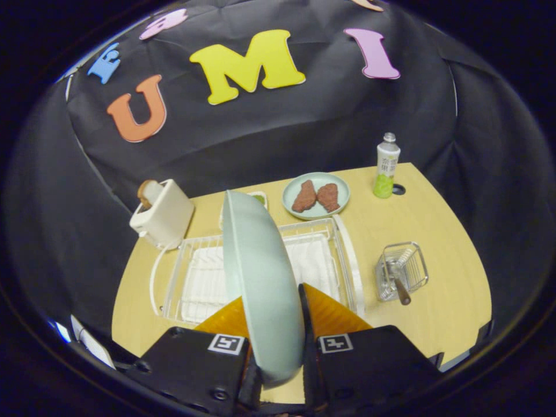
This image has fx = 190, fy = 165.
**Is the white toaster at (163, 214) at less than 0.3 m from the camera?**
No.

**Is the bottle at (387, 165) at less than 0.32 m from the camera?**
No.

**Is point (148, 208) at less than 0.8 m from the camera?**
Yes.

